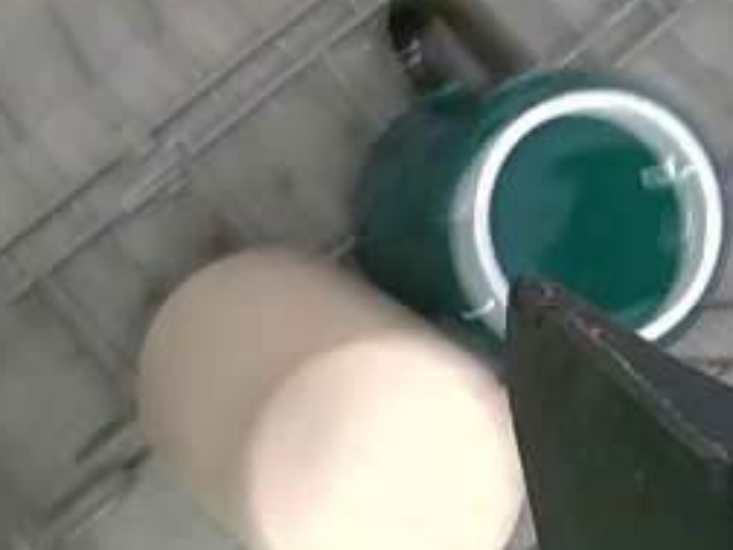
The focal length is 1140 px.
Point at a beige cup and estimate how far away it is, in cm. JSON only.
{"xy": [341, 443], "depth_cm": 23.4}
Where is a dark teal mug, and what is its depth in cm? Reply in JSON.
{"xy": [559, 210], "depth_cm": 29.6}
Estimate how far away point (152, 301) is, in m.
0.370
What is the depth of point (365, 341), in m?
0.238
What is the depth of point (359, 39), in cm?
39.0
